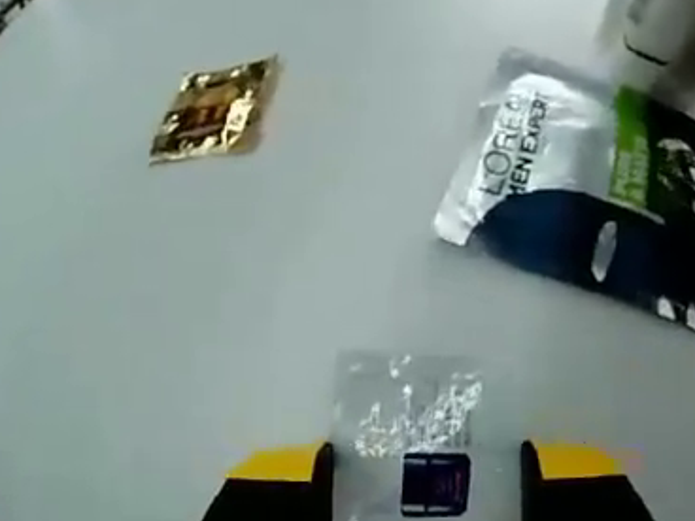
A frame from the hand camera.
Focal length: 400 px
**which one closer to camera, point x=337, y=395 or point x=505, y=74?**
Point x=337, y=395 is the nearer one.

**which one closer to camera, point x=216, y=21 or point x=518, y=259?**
Point x=518, y=259 is the nearer one.

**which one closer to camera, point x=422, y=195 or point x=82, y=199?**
Point x=422, y=195 is the nearer one.

